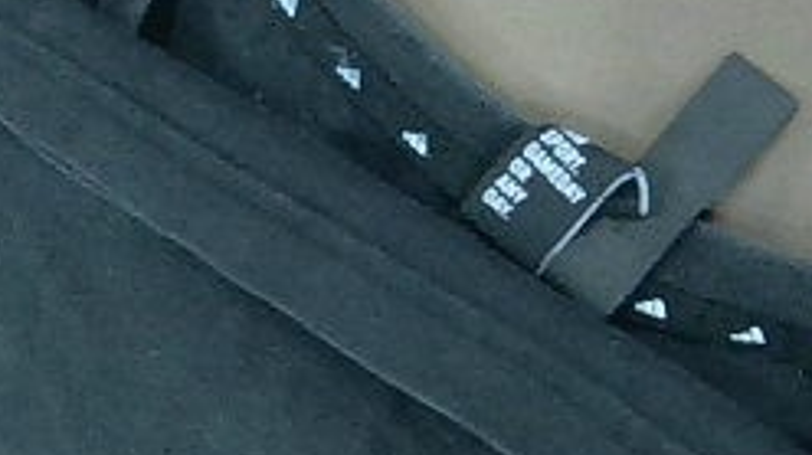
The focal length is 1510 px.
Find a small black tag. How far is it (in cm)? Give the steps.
Position in the image: (548, 184)
Edges: (511, 256), (602, 149)
Size in pixels = √((602 - 511)² + (256 - 149)²) = 140 px
True size ≈ 2.9 cm
Distance from the camera = focal length × true size / size in pixels = 1510 × 2.9 / 140 = 31.3 cm
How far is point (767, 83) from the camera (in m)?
0.282
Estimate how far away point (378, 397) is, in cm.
33.3
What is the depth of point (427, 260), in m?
0.311
